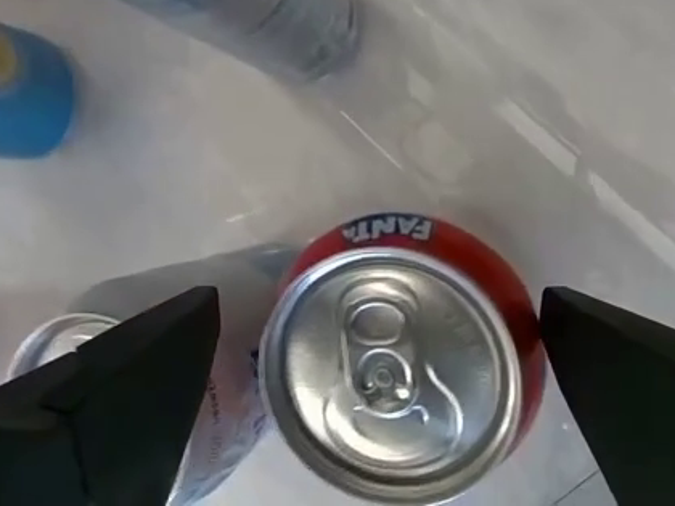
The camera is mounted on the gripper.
Operator: What is the fingertip distance to the red Fanta can at <394, 354>? Answer in cm. Return JSON.
Robot: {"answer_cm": 0.9}
